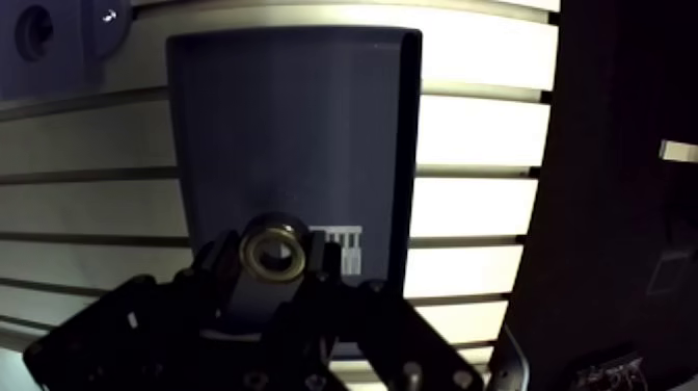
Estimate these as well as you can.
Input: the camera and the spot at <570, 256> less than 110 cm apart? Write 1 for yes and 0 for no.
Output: 0
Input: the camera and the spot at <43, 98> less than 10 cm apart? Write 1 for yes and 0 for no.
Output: 0
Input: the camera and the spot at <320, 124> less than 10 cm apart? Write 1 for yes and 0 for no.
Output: 0
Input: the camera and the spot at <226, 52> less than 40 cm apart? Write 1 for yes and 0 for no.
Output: 1
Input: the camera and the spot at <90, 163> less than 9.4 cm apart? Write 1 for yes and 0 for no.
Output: 0
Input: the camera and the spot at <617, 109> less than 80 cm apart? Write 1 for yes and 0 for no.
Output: 0
